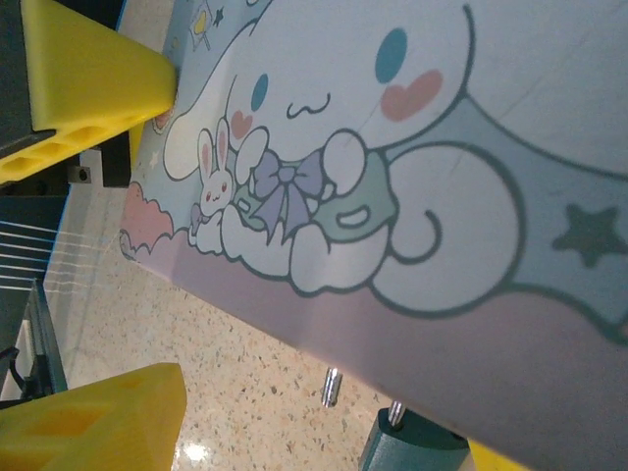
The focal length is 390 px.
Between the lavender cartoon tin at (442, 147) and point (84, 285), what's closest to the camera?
the lavender cartoon tin at (442, 147)
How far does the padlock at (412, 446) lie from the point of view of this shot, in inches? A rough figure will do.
4 in
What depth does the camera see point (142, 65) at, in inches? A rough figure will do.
4 in
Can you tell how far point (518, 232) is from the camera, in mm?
36 mm
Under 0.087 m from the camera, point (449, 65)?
yep
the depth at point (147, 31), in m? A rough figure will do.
0.44 m
